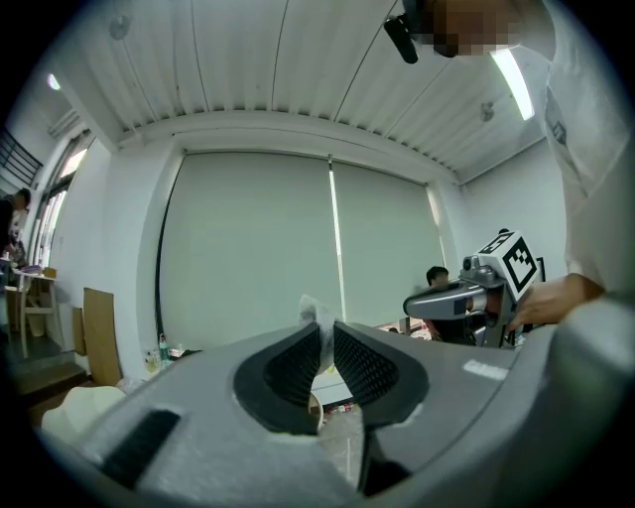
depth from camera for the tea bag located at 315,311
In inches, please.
4.5
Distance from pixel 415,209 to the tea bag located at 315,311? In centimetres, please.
234.5
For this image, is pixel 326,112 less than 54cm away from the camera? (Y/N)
N
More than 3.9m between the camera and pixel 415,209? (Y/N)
N
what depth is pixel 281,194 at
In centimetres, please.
139.5
